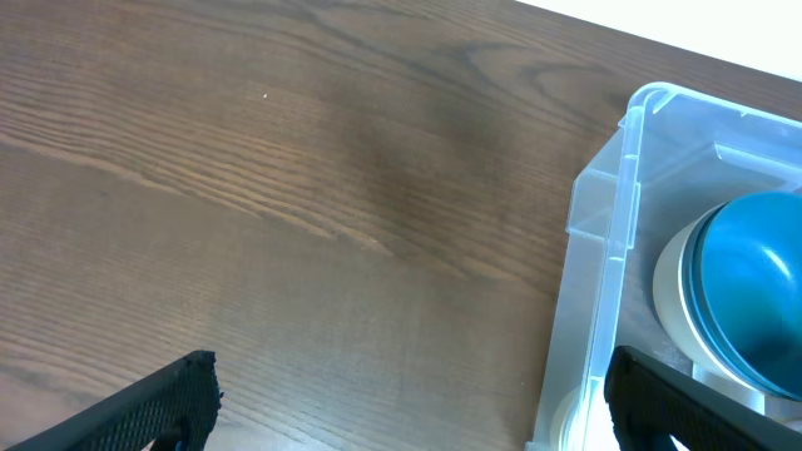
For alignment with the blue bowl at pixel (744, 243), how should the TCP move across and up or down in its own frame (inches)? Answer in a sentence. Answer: Shift 12.6 inches to the right and 4.3 inches down.
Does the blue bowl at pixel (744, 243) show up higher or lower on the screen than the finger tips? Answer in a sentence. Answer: In the picture, the blue bowl at pixel (744, 243) appears higher than the finger tips.
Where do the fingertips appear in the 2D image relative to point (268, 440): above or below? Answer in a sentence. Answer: The fingertips appear above point (268, 440) in the 2D image.
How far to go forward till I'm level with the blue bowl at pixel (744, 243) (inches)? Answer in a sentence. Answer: That'd be 10.3 inches.
